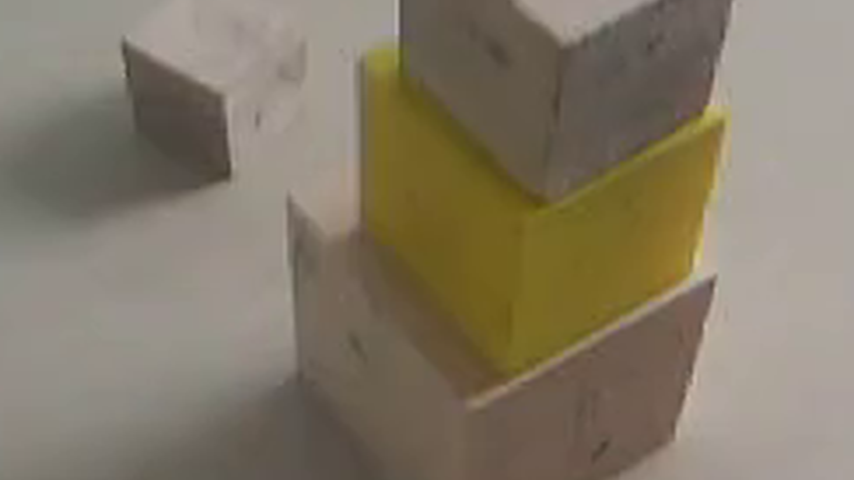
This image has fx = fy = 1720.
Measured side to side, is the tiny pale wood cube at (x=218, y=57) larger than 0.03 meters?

Yes

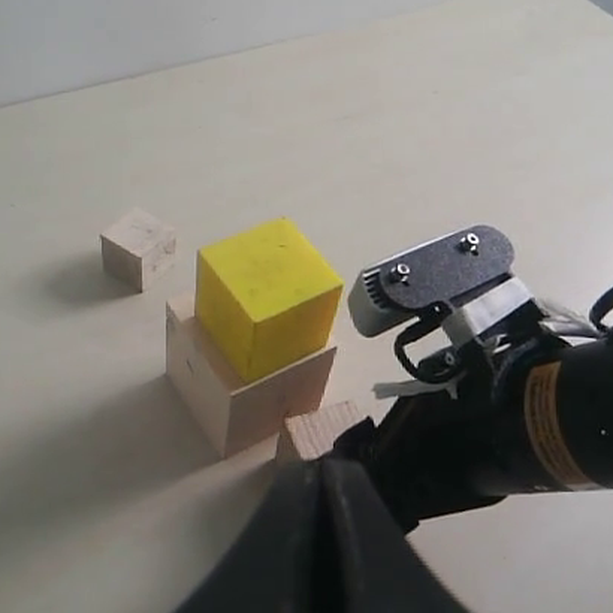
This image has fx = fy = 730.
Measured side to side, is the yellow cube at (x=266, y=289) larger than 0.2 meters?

No

